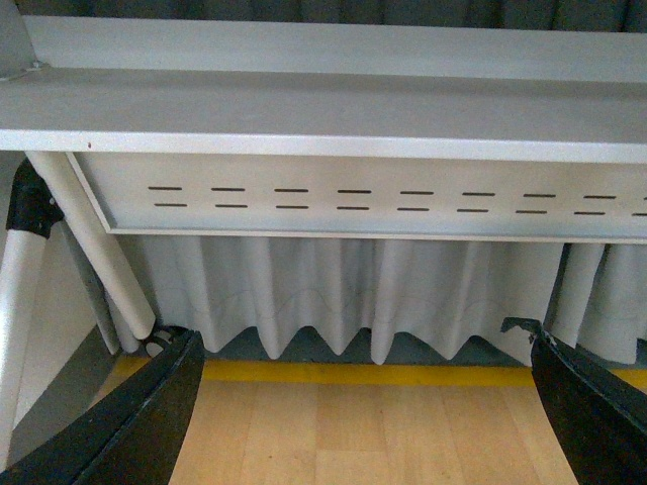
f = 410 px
(1) Find the depth of pixel (389, 277). Answer in centimetres. Roughly is fine.
Solution: 73 cm
(2) Estimate depth: pixel (388, 468). Answer in centimetres. Roughly is fine.
Solution: 67 cm
(3) Which one's further back, pixel (166, 388) or pixel (319, 219)?
Solution: pixel (319, 219)
(4) Give me the direct distance from pixel (366, 368) to pixel (166, 388). Answer in centimetres. Roughly is fine.
Solution: 80 cm
(5) Who's closer to the camera, pixel (233, 447) or pixel (366, 368)?
Solution: pixel (233, 447)
(6) What's the depth to pixel (236, 396) (centimetres)? Roughly is fine.
Solution: 77 cm
